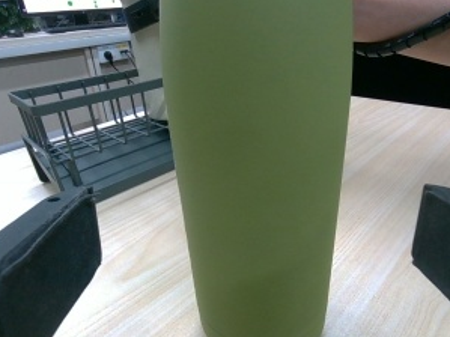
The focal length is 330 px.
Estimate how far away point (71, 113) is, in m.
1.650
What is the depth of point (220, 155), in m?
0.105
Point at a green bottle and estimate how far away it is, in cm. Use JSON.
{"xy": [258, 164], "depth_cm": 10.4}
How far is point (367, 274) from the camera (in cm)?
21.3
